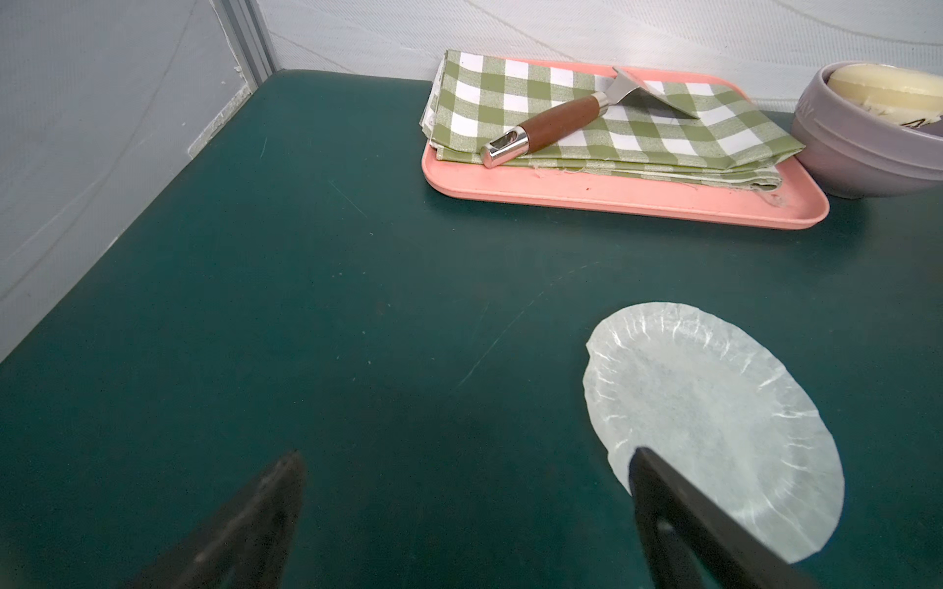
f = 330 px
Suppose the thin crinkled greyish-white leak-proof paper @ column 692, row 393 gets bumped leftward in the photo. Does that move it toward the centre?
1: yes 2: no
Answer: 1
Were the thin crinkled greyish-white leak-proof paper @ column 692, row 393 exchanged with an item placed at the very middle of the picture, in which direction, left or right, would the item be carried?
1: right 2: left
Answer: 1
